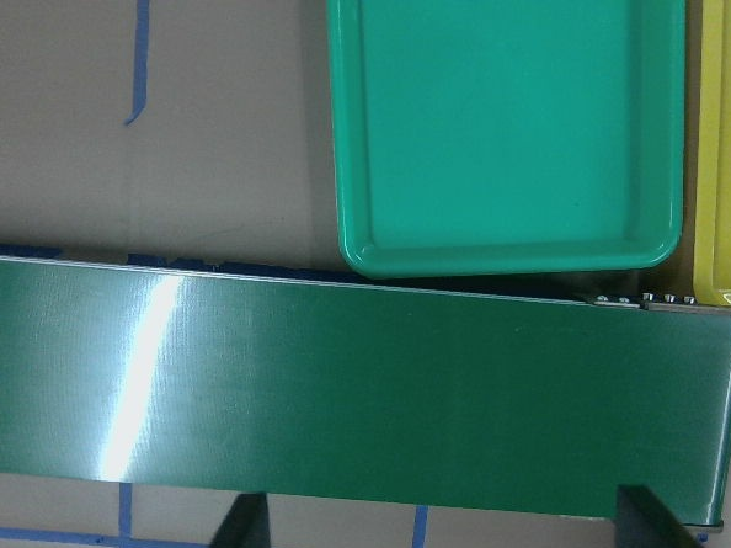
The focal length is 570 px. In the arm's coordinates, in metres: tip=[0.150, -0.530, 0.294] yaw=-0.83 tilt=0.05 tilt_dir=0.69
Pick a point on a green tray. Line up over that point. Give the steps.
Green tray: at (510, 129)
Going straight down, the gripper lands at: (414, 358)
Gap right in the image: about 0.077 m
Gap up in the image: about 0.163 m
Image right, in the arm's axes = (cos(yaw), sin(yaw)) = (cos(-0.83), sin(-0.83)) = (0.675, -0.738)
Image up, in the arm's axes = (-sin(yaw), cos(yaw)) = (0.738, 0.675)
Move = gap right * image right + gap up * image up = 0.077 * (0.675, -0.738) + 0.163 * (0.738, 0.675) = (0.172, 0.053) m
Goal = tip + move = (0.150, -0.530) + (0.172, 0.053) = (0.322, -0.477) m
Distance to move = sqrt(0.172^2 + 0.053^2) = 0.180 m
Lined up already (within 0.02 m)? 0.180 >= 0.02, so no
